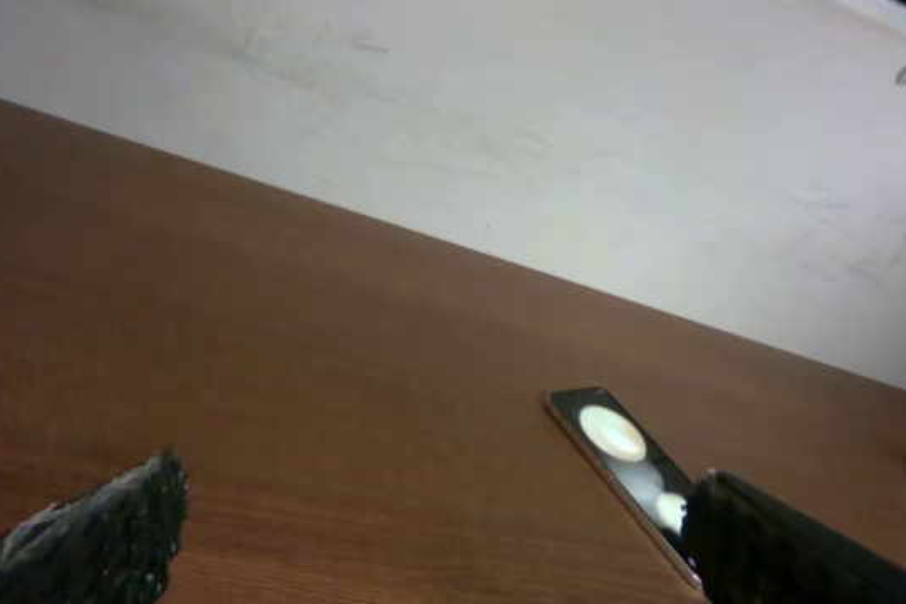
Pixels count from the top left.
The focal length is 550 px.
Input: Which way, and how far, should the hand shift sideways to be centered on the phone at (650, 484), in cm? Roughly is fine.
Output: 15cm to the right.
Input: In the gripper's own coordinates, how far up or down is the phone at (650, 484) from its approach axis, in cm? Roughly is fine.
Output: 22cm down.
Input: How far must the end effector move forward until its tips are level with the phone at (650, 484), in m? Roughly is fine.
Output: Roughly 0.23m.
